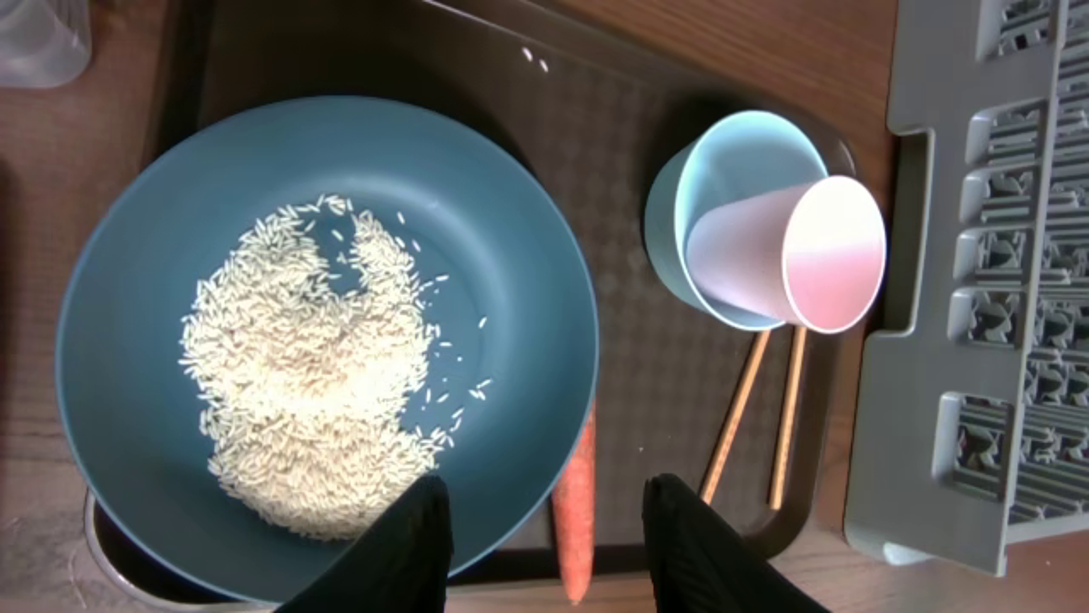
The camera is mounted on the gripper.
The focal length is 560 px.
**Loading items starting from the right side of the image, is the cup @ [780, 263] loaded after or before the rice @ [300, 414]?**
before

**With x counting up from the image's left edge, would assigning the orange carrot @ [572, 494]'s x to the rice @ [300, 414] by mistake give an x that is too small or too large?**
too large

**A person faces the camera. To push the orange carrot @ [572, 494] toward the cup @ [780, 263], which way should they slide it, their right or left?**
left

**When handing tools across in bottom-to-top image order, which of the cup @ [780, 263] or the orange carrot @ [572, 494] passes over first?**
the orange carrot

